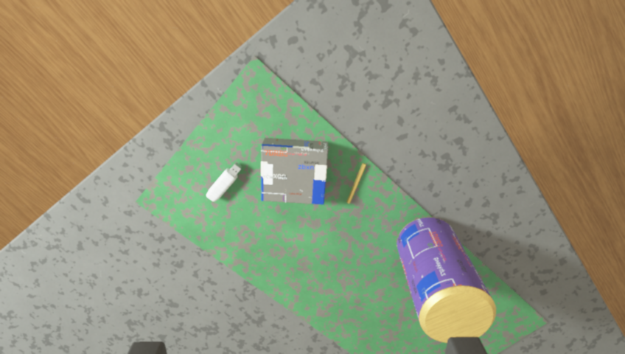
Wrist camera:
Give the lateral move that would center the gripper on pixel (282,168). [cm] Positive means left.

2.3

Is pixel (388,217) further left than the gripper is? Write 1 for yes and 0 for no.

0

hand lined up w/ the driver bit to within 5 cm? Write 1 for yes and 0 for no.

0

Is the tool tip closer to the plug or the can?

can

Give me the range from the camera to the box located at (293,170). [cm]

38.1

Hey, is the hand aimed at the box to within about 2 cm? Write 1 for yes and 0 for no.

0

